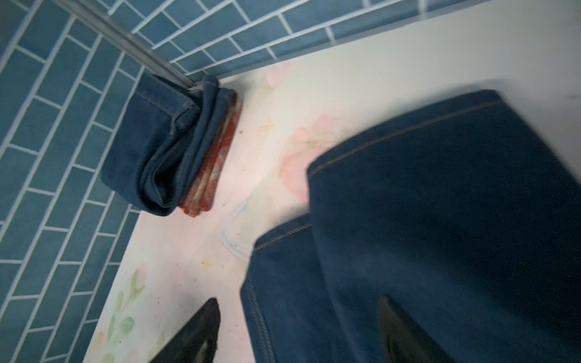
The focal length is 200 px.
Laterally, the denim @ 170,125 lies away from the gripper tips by 20 centimetres left.
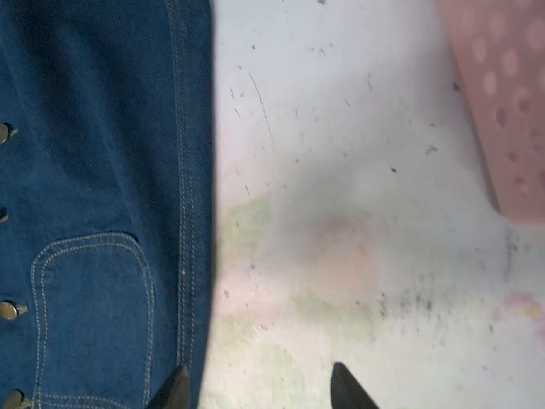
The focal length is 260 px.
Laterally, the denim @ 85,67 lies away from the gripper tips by 12 centimetres left.
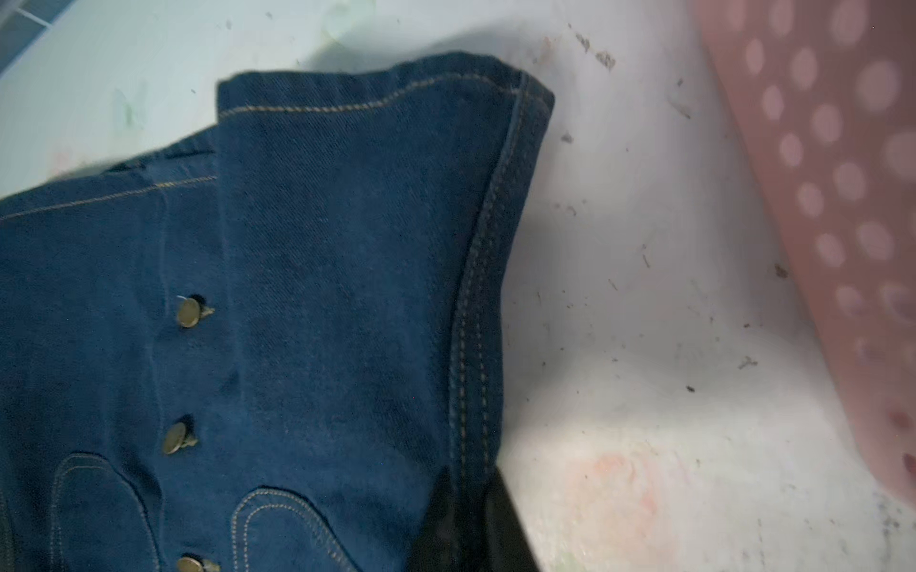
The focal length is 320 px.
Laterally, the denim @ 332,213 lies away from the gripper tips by 5 centimetres left.
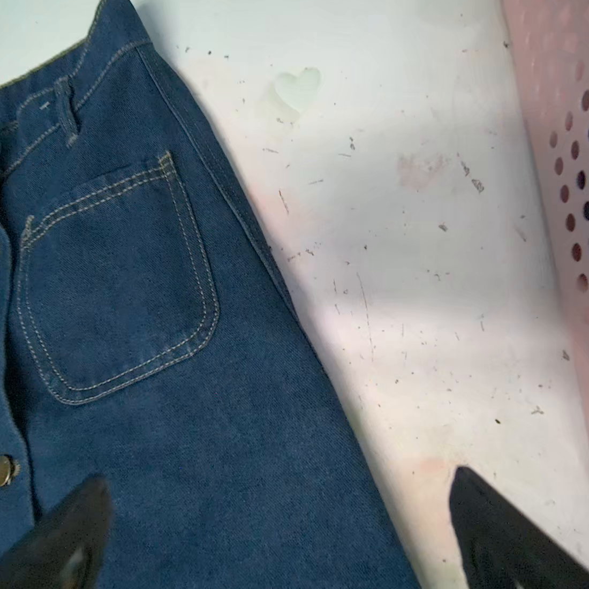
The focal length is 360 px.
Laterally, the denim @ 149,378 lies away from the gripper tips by 7 centimetres left.
